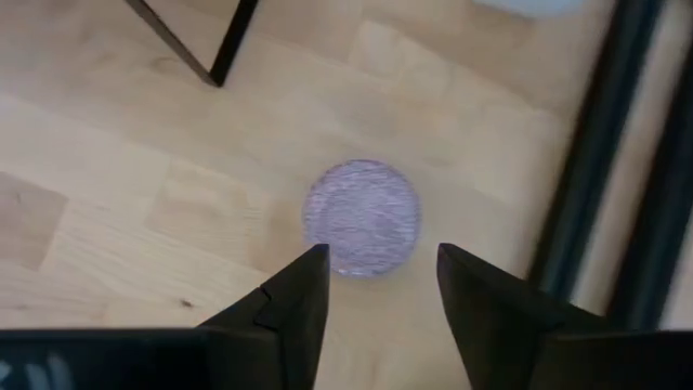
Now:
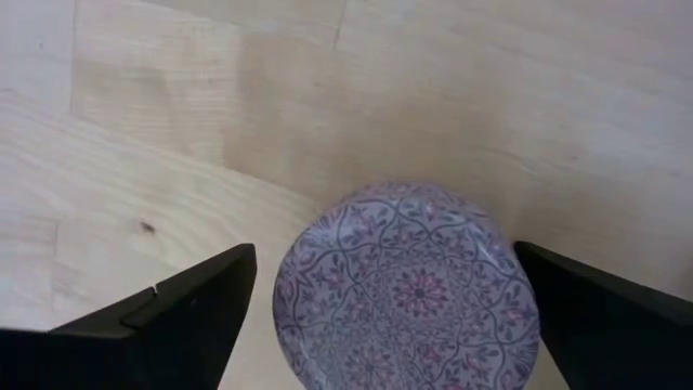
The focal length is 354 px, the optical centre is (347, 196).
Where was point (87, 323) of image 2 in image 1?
on the gripper
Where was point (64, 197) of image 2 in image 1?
[122, 282]
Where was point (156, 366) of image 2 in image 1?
on the gripper
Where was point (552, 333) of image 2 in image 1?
on the gripper
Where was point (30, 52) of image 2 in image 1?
[129, 189]
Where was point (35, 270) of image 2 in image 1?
hidden
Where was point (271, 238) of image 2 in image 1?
hidden
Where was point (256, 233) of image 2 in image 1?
hidden
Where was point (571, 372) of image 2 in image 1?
on the gripper
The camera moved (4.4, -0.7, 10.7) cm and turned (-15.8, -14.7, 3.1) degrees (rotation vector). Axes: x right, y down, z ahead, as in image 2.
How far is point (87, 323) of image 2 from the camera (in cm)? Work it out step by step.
Match in image 1: it moves with the camera, so can't triangulate
Depth: about 6.1 cm
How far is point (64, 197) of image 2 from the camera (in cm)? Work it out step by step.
Match in image 1: (122, 282)
Lens distortion: small
Corrected for the turn = (122, 282) rotated by (15.8, 14.7, -3.1) degrees = (240, 186)
Shift in x = 240 - 64 = 176 px
Pixels from centre = 240 - 347 = -107 px
Depth = (focal length * move right - pixels from centre * move ahead) / shift = (354 * 4.4 - (-107) * 10.7) / 176 = (1557.6 - (-1144.9)) / 176 = 2702.5 / 176 = 15.4 cm
